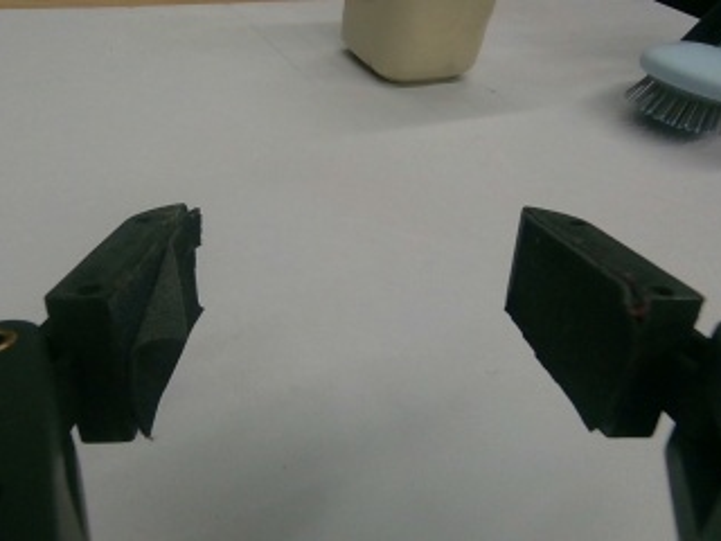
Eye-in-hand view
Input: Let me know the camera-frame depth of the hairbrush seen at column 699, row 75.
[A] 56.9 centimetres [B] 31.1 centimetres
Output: [B] 31.1 centimetres
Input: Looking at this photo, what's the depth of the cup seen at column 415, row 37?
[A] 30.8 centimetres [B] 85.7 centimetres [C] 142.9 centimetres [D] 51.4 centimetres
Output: [A] 30.8 centimetres
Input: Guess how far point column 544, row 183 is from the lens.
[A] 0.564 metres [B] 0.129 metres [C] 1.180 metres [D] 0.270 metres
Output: [D] 0.270 metres
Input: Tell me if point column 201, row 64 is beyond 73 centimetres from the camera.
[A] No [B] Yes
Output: [A] No
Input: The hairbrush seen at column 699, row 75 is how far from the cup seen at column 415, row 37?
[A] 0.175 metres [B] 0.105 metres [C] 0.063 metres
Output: [A] 0.175 metres
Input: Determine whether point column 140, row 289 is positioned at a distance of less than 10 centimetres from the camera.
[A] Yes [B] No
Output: [A] Yes
